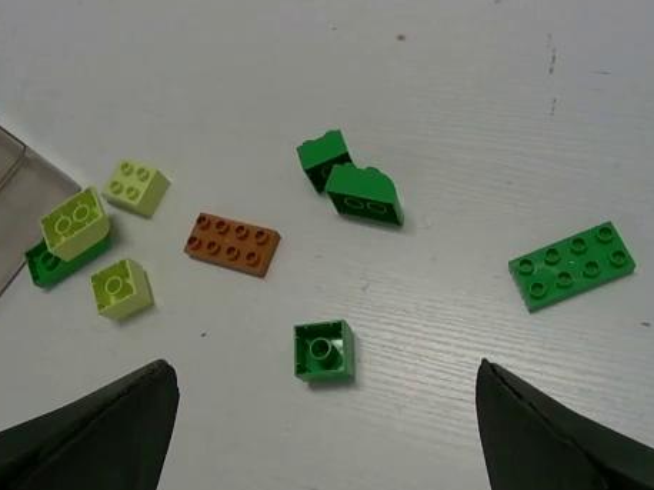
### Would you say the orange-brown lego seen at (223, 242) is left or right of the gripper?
Left

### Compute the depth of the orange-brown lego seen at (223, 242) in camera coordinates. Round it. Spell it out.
Fifteen inches

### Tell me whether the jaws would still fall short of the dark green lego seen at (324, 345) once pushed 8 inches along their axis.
No

